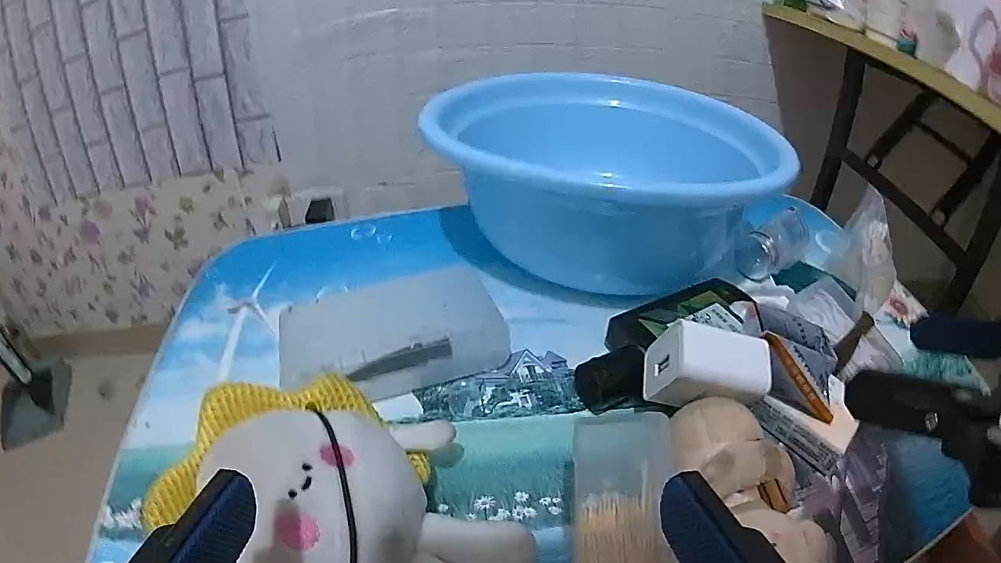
If a robot cleared objects in order of distance from the camera, nearest first, would the beige plush be cleared before the frosted flat pouch?
Answer: Yes.
At a constant speed, which of the beige plush or the frosted flat pouch would the camera reach later if heading straight for it?
Answer: The frosted flat pouch.
In a top-to-bottom list of what's in the photo, would the frosted flat pouch be placed ahead of the beige plush?
Answer: Yes.
Would nudging the camera leftward bring the beige plush closer to the middle of the view?
Answer: No.
Trading the positions of the beige plush and the frosted flat pouch, which of them, the frosted flat pouch or the beige plush, moves to the right?
Answer: The frosted flat pouch.
Picture a shutter sliding down over the image from the top. Which gets covered first: the beige plush or the frosted flat pouch?
Answer: The frosted flat pouch.
